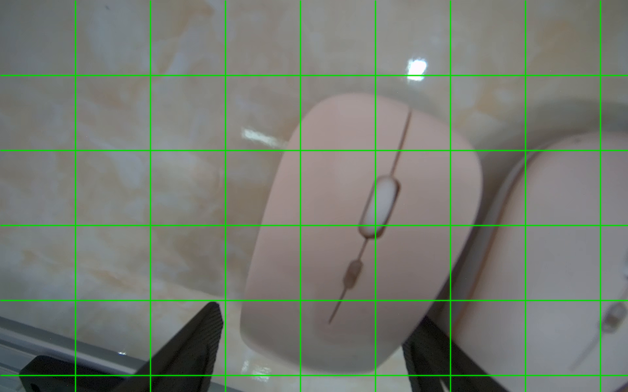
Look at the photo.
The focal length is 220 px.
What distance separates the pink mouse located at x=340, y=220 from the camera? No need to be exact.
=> 6 centimetres
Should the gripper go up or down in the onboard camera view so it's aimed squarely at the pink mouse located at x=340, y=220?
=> up
